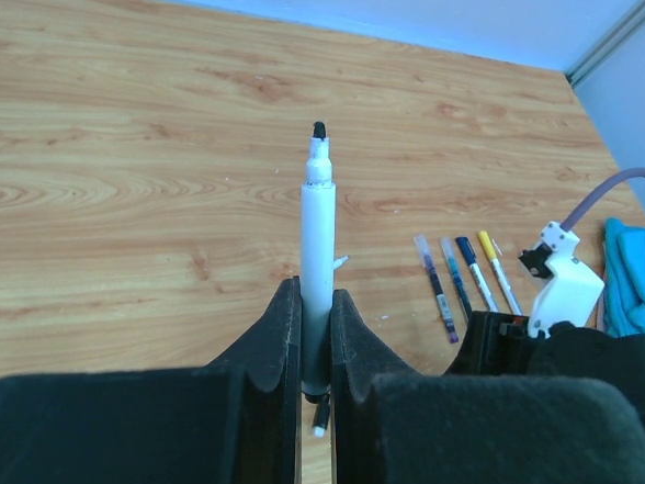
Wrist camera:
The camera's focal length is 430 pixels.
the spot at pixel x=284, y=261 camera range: 0.478 meters
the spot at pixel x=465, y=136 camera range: 0.694 meters
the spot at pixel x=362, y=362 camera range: 0.082 meters
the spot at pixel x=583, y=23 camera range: 0.827 meters
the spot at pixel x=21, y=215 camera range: 0.407 meters
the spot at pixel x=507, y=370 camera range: 0.325 meters
